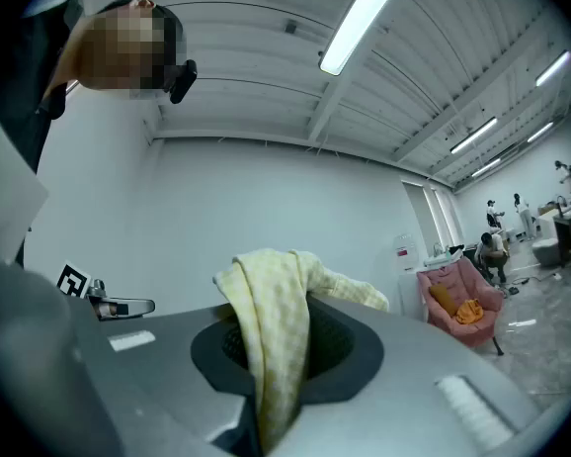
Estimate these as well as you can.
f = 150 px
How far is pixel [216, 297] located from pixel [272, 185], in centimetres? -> The distance is about 122 centimetres.
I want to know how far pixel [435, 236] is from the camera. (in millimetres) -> Around 2406 millimetres.
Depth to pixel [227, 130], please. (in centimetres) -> It's 145 centimetres away.
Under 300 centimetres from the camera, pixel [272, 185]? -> Yes
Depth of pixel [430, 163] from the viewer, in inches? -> Depth: 97 inches.
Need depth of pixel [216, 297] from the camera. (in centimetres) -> Roughly 114 centimetres from the viewpoint.
